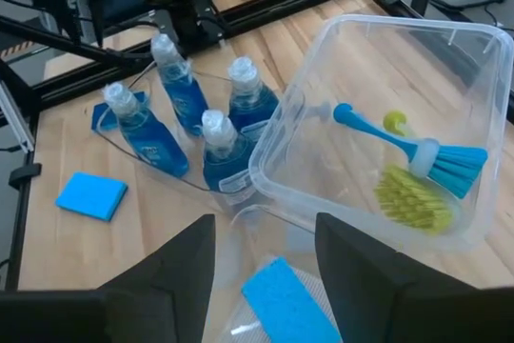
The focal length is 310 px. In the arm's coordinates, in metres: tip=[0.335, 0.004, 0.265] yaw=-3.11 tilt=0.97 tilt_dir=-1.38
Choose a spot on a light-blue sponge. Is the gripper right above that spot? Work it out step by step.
Light-blue sponge: pixel (294, 320)
Where the gripper would land: (306, 328)
Error right in the image: about -0.012 m
Error up in the image: about 0.007 m
Image right, in the arm's axes = (cos(yaw), sin(yaw)) = (cos(-3.11), sin(-3.11)) = (-1.000, -0.032)
Image up, in the arm's axes = (-sin(yaw), cos(yaw)) = (0.032, -1.000)
Move = error right * image right + error up * image up = -0.012 * (-1.000, -0.032) + 0.007 * (0.032, -1.000) = (0.012, -0.007) m
New position = tip + move = (0.335, 0.004) + (0.012, -0.007) = (0.347, -0.003) m
Length of the move = sqrt(0.012^2 + (-0.007)^2) = 0.014 m
Lined up (within 0.02 m)? 0.014 < 0.02, so yes
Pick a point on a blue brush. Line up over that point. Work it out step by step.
Blue brush: pixel (451, 163)
Where the gripper would land: (306, 328)
Error right in the image: about 0.125 m
Error up in the image: about 0.087 m
Image right, in the arm's axes = (cos(yaw), sin(yaw)) = (cos(-3.11), sin(-3.11)) = (-1.000, -0.032)
Image up, in the arm's axes = (-sin(yaw), cos(yaw)) = (0.032, -1.000)
Move = error right * image right + error up * image up = 0.125 * (-1.000, -0.032) + 0.087 * (0.032, -1.000) = (-0.122, -0.091) m
New position = tip + move = (0.335, 0.004) + (-0.122, -0.091) = (0.213, -0.087) m
Length of the move = sqrt((-0.122)^2 + (-0.091)^2) = 0.152 m
Already lined up (within 0.02 m)? 0.152 >= 0.02, so no
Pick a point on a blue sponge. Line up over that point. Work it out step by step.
Blue sponge: pixel (91, 194)
Where the gripper would land: (306, 328)
Error right in the image: about -0.307 m
Error up in the image: about 0.197 m
Image right, in the arm's axes = (cos(yaw), sin(yaw)) = (cos(-3.11), sin(-3.11)) = (-1.000, -0.032)
Image up, in the arm's axes = (-sin(yaw), cos(yaw)) = (0.032, -1.000)
Move = error right * image right + error up * image up = -0.307 * (-1.000, -0.032) + 0.197 * (0.032, -1.000) = (0.313, -0.187) m
New position = tip + move = (0.335, 0.004) + (0.313, -0.187) = (0.648, -0.183) m
Length of the move = sqrt(0.313^2 + (-0.187)^2) = 0.365 m
Already lined up (within 0.02 m)? 0.365 >= 0.02, so no
